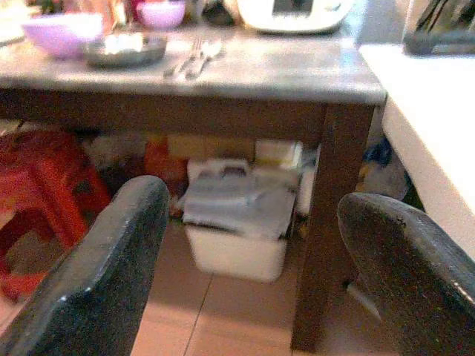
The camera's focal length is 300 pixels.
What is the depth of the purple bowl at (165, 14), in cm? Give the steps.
Actual size: about 12.9 cm
Endpoints: (139, 16), (184, 14)
Size in pixels = sqrt((184 - 139)^2 + (16 - 14)^2) = 45 px
Distance from the camera = focal length * actual size / size in pixels = 300 * 12.9 / 45 = 86.0 cm
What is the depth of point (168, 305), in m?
0.909
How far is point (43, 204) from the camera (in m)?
0.802
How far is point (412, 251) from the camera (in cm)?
6.8
